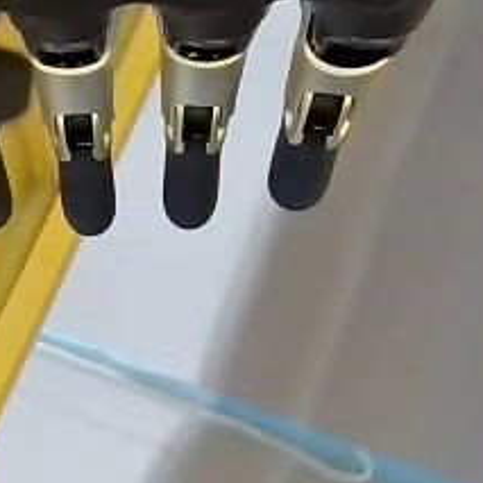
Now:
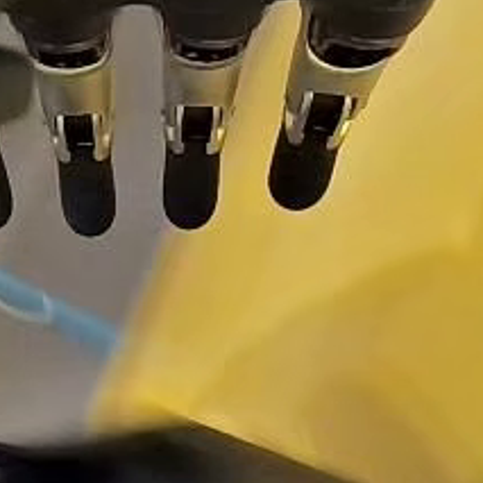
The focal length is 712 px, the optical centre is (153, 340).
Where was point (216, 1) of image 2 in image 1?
on the gripper
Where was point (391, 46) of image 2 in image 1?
on the gripper
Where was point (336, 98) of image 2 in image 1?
on the gripper
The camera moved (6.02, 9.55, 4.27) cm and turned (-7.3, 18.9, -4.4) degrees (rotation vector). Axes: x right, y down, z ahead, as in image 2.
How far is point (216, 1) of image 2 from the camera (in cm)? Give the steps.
Match in image 1: it moves with the camera, so can't triangulate
Estimated depth ≈ 8.7 cm
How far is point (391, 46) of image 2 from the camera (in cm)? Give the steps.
Match in image 1: it moves with the camera, so can't triangulate
Estimated depth ≈ 11.4 cm
